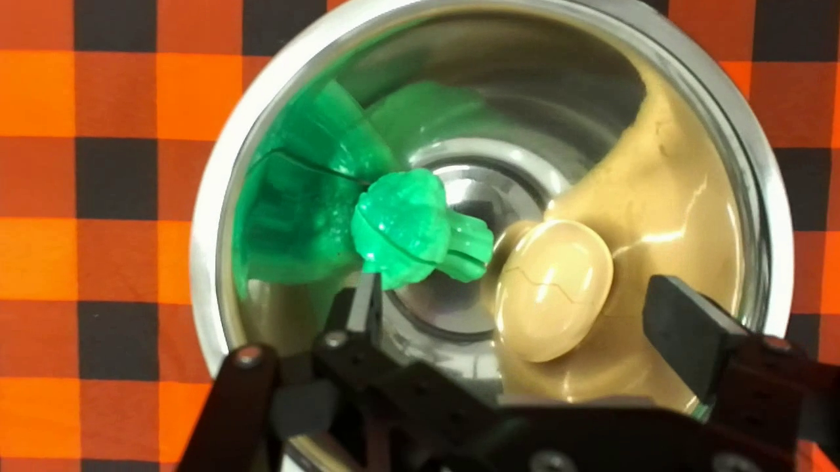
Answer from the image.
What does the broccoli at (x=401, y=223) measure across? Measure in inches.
2.3 in
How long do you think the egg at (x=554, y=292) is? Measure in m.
0.060 m
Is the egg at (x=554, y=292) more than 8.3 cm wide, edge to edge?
no
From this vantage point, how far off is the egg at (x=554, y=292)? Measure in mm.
193 mm
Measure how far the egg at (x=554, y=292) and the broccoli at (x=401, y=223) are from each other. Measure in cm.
6.7 cm
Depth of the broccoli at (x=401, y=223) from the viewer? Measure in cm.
18.6 cm
